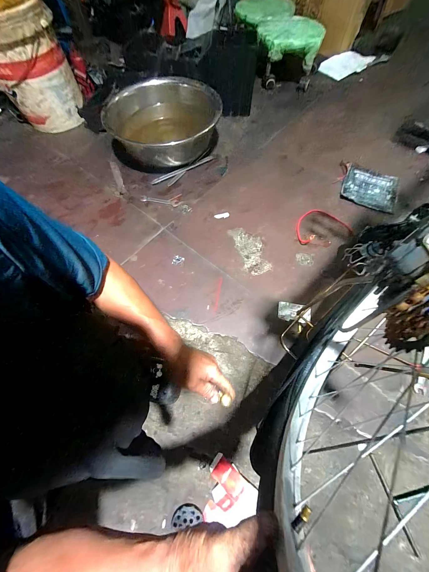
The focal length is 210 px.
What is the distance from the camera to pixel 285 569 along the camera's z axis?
0.162 m

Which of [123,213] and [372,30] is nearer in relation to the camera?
[123,213]

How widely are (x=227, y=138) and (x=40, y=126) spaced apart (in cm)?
84.0

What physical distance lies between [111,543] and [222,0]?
2.116 meters

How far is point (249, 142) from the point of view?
2.971 feet

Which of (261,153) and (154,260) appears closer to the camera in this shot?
(154,260)

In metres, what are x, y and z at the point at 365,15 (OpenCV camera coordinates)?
(0.731, -1.309, 1.018)

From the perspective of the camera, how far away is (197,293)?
2.049 ft

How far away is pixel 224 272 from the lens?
640 millimetres

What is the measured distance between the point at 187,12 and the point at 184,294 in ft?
6.139

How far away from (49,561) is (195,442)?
33.7 cm

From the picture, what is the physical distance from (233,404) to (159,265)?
44.9 cm

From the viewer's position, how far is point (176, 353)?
35.1cm

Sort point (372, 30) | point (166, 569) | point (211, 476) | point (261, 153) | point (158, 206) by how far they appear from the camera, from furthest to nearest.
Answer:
point (372, 30) → point (261, 153) → point (158, 206) → point (211, 476) → point (166, 569)

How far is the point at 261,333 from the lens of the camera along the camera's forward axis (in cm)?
56.8

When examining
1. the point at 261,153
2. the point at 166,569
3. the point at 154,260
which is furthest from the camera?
the point at 261,153

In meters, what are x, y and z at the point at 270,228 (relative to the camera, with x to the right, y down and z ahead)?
(0.190, -0.196, 0.707)

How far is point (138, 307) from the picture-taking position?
0.348 meters

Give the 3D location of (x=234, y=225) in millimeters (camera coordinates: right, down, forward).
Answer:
(67, -207, 714)

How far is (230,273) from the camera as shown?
63.9 centimetres

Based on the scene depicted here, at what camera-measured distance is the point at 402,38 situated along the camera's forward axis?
1046 millimetres

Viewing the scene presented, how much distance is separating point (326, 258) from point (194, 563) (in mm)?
677

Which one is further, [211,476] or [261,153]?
[261,153]
